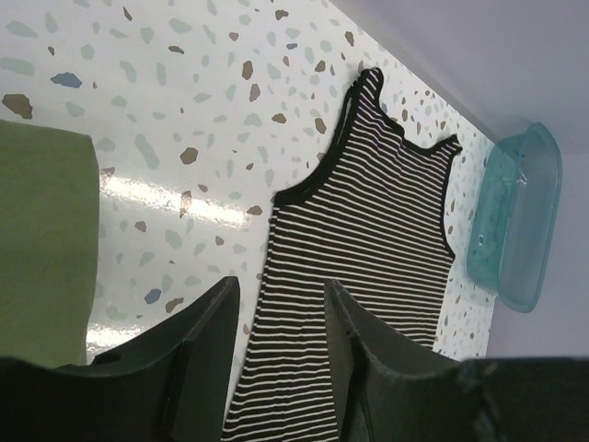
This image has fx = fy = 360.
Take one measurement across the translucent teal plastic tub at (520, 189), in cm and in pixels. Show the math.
Real span ≈ 34.2 cm
Edge pixels: (499, 297), (532, 124)
Span in pixels = sqrt((532 - 499)^2 + (297 - 124)^2) = 176 px
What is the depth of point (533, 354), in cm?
77.5
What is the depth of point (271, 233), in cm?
40.5
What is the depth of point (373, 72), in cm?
46.9
